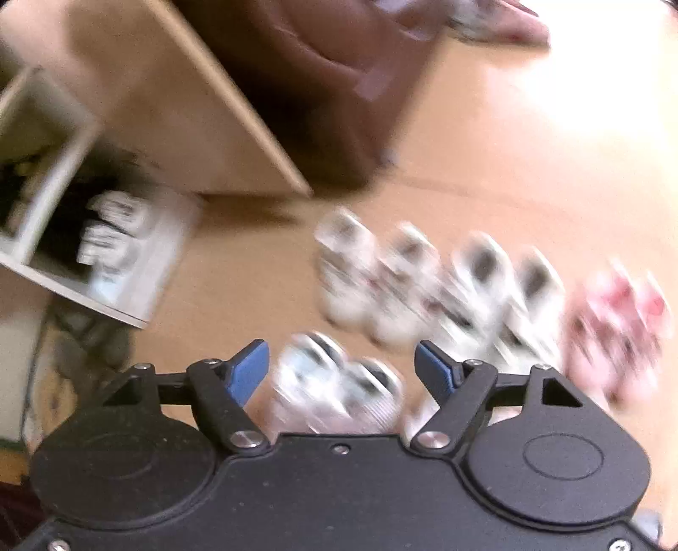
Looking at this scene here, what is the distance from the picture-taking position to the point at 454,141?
1.397 feet

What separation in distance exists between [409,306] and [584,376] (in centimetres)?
20.6

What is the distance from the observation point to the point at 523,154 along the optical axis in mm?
377

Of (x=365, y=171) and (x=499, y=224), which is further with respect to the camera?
(x=365, y=171)

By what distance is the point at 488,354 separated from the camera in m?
0.265

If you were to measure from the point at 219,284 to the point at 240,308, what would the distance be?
0.067 m

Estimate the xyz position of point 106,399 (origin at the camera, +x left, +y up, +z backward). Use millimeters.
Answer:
(64, -32, -63)

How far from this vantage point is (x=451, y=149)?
0.422 metres

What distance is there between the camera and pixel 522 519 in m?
0.033

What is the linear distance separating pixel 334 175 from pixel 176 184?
27.9 cm

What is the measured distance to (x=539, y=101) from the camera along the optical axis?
401 millimetres

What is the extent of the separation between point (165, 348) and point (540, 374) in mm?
551

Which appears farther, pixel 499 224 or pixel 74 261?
pixel 74 261

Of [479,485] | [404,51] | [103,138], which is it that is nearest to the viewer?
[479,485]

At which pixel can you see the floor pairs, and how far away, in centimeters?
(441, 284), 29.3 centimeters

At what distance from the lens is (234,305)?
452 millimetres

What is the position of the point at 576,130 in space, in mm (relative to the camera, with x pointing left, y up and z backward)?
(-372, 238, -358)

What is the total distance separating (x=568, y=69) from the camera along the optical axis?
406 millimetres
